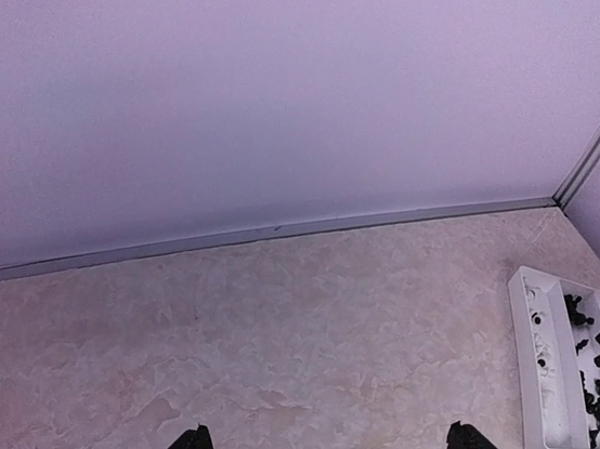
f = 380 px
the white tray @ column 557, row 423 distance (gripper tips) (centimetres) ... 43.6
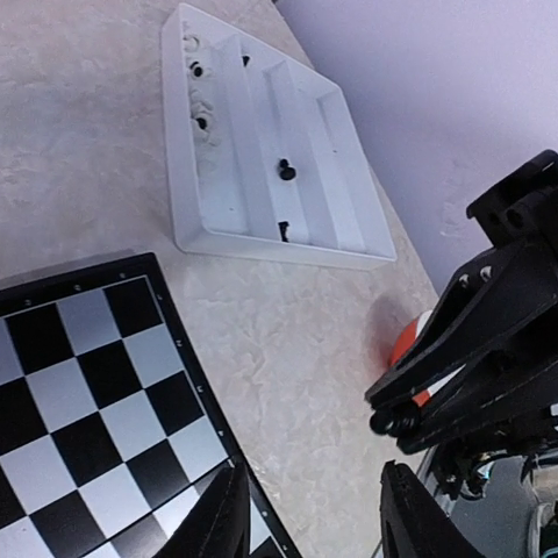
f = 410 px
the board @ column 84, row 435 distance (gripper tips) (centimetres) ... 15.1
